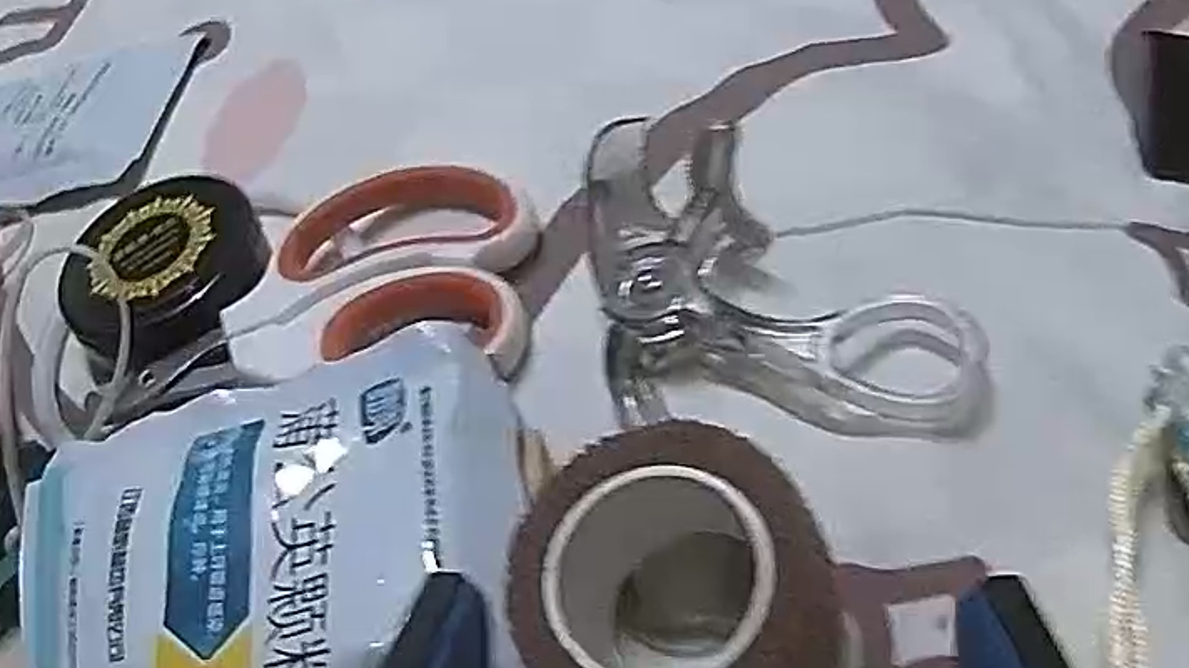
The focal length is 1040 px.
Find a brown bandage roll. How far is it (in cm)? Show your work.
Position in the image: (667, 575)
Endpoints: (524, 657), (817, 534)
Apparent span = √((817 − 524)² + (657 − 534)²) = 318 px
Physical span ≈ 4.0 cm
Distance = focal length × physical span / apparent span = 1040 × 4.0 / 318 = 13.1 cm
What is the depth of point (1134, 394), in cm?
16.6
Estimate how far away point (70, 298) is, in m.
0.187
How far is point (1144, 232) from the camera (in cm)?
19.7
